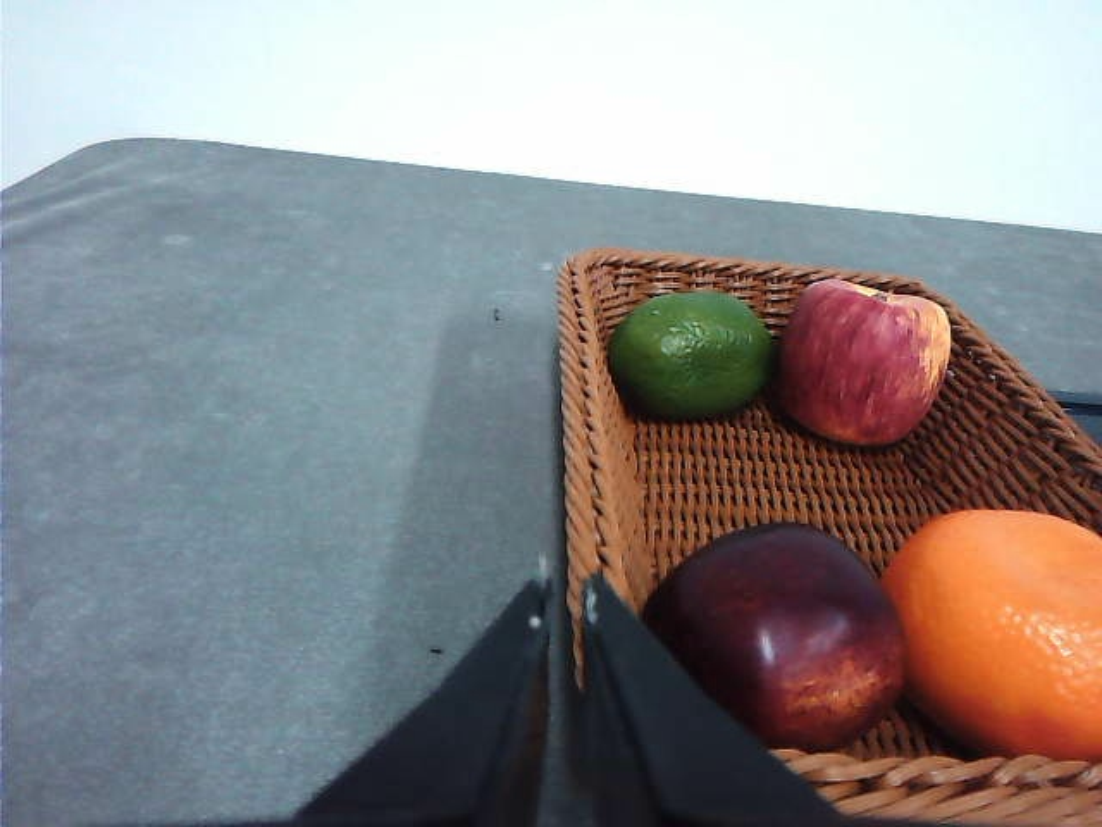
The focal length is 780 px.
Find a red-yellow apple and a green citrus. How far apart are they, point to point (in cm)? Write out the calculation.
Red-yellow apple: at (860, 359), depth ≈ 32.9 cm
Green citrus: at (693, 352), depth ≈ 33.7 cm
Gap across the image ≈ 6.9 cm
Depth gap = 33.7 - 32.9 = 0.8 cm
Total distance = sqrt(gap across the image^2 + depth gap^2) = sqrt(6.9^2 + 0.8^2) = 6.9 cm
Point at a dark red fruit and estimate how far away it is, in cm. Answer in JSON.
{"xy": [777, 631], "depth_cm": 19.2}
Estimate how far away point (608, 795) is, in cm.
9.5
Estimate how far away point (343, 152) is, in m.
0.698
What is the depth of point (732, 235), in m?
0.641
